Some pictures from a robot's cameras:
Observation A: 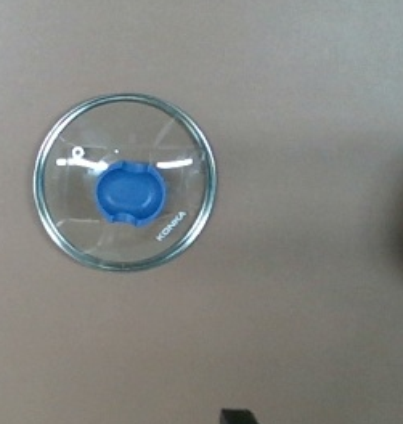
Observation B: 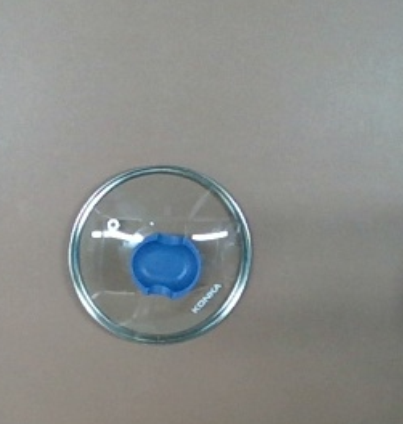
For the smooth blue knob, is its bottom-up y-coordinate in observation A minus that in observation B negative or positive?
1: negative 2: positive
2
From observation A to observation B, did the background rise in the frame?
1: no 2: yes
1
